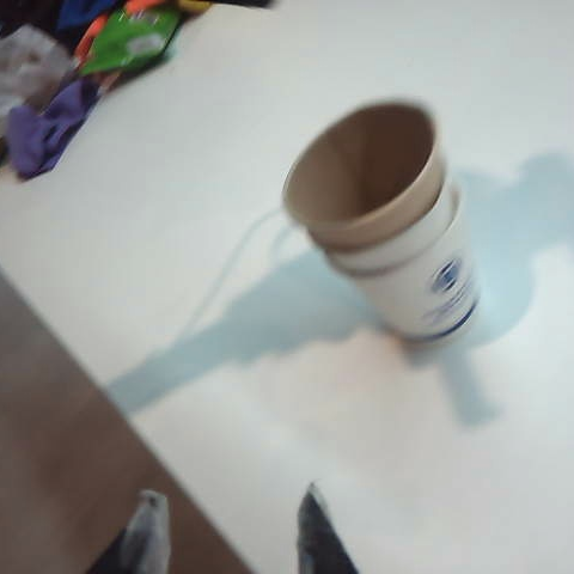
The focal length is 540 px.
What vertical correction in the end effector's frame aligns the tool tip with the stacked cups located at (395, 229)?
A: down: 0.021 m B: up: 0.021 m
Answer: A: down: 0.021 m
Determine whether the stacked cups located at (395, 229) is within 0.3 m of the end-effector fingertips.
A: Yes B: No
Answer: A: Yes
